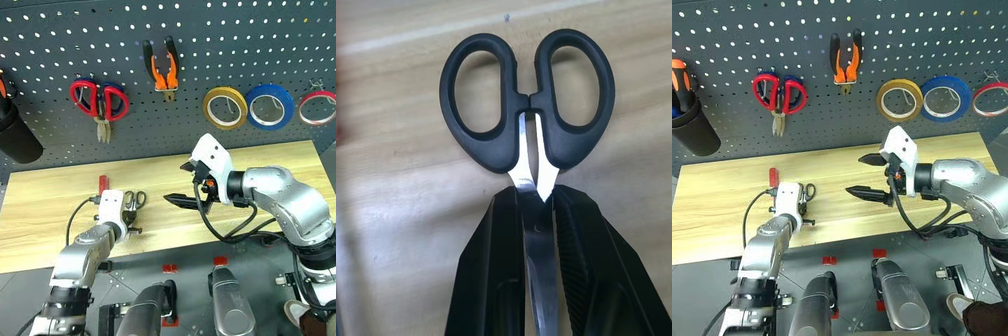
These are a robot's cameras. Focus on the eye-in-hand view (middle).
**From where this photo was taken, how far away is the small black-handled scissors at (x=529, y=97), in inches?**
4.0 inches

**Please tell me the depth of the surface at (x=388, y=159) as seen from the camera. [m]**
0.113 metres

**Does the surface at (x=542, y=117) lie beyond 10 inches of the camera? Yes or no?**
No

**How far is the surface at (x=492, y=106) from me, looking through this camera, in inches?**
4.5 inches

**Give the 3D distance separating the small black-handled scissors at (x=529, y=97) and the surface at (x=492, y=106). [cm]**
1.9 centimetres

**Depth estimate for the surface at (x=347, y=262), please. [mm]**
108 millimetres

